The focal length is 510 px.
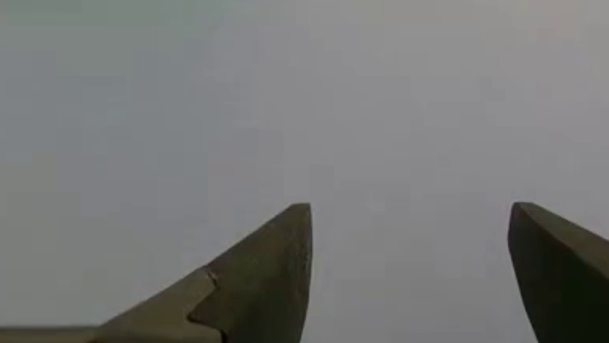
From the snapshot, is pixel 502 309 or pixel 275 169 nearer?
pixel 502 309

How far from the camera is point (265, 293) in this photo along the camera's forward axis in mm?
74

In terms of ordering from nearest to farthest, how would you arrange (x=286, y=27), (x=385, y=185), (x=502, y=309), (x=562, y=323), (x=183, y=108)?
(x=562, y=323) < (x=502, y=309) < (x=385, y=185) < (x=183, y=108) < (x=286, y=27)

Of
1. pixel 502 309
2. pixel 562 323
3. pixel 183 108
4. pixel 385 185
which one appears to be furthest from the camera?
pixel 183 108

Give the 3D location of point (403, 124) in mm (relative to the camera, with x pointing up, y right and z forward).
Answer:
(16, 34, 174)

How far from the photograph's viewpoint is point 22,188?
16.9 centimetres

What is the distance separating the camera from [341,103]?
181 millimetres

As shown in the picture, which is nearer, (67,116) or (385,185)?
(385,185)

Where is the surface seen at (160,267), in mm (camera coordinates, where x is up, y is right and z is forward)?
(-26, -39, 149)

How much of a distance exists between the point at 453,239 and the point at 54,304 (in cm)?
11.0

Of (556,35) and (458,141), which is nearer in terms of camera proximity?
(458,141)

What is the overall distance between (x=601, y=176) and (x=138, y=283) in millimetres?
144

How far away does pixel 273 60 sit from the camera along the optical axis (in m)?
0.197

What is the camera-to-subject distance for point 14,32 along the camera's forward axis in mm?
216

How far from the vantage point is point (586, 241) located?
80 millimetres

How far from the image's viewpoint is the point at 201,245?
0.152 metres

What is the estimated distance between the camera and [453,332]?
0.131 meters

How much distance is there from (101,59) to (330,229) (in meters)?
0.116

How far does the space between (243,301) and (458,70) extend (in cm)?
14.8

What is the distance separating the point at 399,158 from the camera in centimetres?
16.5

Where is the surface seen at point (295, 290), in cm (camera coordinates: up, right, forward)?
(-2.0, -0.1, 9.0)

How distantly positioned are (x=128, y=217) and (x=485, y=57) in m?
0.139

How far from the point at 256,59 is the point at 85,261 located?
0.303 feet
